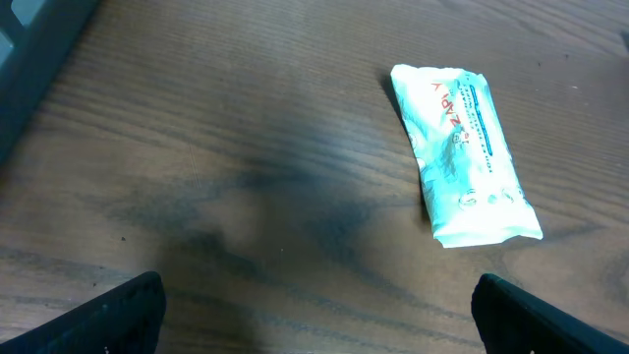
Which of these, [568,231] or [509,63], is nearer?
[568,231]

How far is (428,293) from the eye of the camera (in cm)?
19.1

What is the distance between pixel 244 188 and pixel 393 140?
0.106 meters

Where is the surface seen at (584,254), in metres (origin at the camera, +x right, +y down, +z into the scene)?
(0.193, 0.055, 0.228)

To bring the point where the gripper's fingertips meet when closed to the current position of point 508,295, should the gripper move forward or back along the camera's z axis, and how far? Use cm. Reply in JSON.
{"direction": "back", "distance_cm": 1.7}

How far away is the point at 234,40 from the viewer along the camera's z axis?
0.216m

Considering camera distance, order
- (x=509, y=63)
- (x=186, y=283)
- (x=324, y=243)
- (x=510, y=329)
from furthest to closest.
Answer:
1. (x=509, y=63)
2. (x=324, y=243)
3. (x=186, y=283)
4. (x=510, y=329)

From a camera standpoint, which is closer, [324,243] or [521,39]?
[324,243]

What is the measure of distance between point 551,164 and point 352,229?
0.579 feet

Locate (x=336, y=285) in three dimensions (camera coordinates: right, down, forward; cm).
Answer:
(1.2, 6.1, 18.0)

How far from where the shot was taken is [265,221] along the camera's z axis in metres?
0.182

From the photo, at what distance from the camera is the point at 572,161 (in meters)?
0.254

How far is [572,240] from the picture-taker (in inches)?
9.02

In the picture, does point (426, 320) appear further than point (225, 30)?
No

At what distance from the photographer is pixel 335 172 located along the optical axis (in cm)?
20.2

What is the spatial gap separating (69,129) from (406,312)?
0.215 m

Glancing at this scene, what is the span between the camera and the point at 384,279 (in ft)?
0.617

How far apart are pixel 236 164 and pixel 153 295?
0.107m

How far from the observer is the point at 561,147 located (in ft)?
0.838

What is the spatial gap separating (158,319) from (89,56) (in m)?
0.173

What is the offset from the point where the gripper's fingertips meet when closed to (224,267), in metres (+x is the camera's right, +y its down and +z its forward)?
(-0.048, 0.014, 0.074)

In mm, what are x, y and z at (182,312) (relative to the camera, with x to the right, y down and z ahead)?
(-67, 67, 159)

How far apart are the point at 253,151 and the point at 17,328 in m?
0.137

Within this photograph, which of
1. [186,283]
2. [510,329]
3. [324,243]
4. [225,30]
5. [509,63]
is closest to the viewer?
[510,329]

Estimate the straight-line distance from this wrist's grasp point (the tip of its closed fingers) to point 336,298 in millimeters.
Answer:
90

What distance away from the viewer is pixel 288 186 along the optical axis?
19.2cm

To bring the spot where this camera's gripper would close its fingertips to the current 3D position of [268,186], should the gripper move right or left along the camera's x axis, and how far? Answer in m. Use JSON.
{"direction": "left", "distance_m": 0.027}
